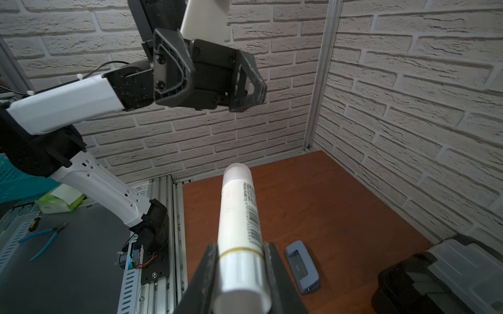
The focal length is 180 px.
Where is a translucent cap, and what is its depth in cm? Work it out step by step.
Location: (236, 171)
Opposite edges: (223, 176), (251, 173)
Span in pixels = √((251 − 223)² + (176 − 173)²) = 28 px
Physical span ≈ 2.4 cm
Distance from the camera = focal length × physical span / span in pixels = 180 × 2.4 / 28 = 15.4 cm
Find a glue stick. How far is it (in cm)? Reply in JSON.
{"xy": [241, 295], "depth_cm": 6.7}
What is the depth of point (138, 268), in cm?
49.1
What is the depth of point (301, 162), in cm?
84.4
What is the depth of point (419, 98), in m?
0.505
